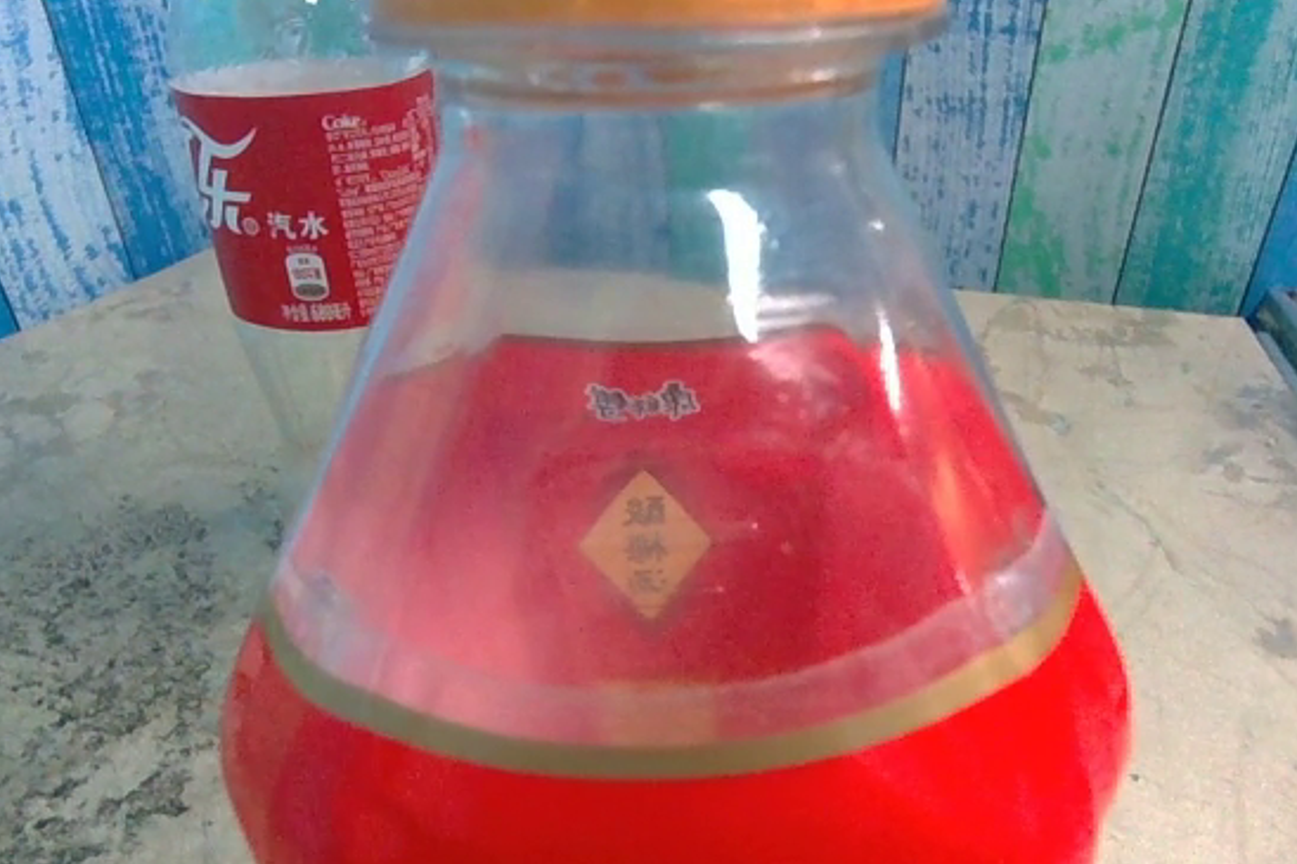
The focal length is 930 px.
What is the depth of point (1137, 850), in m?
0.241
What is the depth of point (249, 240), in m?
0.254
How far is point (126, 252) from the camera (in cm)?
62.6
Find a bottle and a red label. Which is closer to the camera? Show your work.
Bottle: at (628, 839), depth ≈ 4.2 cm
Red label: at (311, 181), depth ≈ 24.3 cm
Compare the depths: 4.2 < 24.3
Closer: bottle
